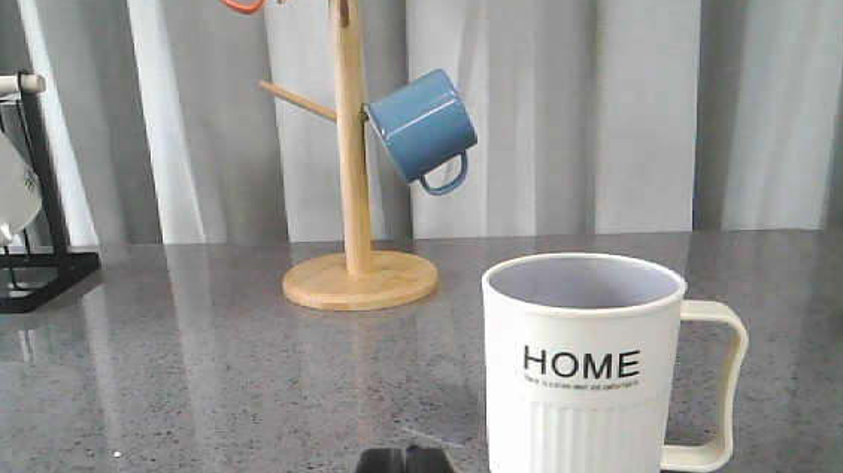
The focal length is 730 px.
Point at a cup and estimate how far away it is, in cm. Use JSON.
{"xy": [582, 326], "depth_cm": 27.8}
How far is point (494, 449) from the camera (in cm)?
33.3
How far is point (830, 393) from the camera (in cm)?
41.1
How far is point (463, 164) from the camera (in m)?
0.603
